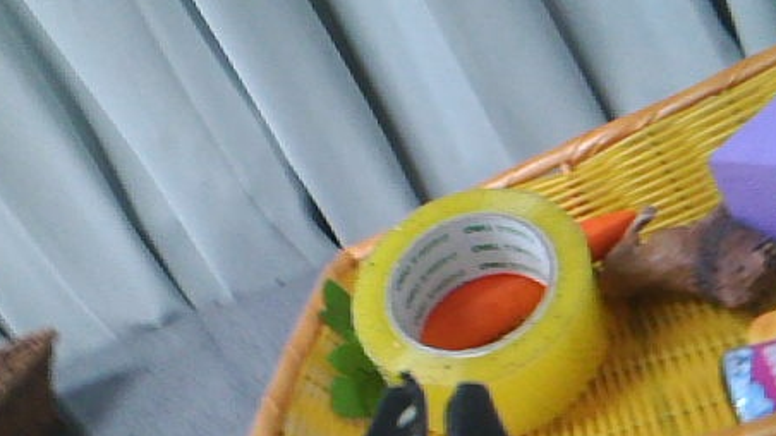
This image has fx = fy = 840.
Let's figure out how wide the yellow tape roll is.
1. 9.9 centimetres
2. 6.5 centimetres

1. 9.9 centimetres

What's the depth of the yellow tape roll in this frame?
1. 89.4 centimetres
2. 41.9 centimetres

2. 41.9 centimetres

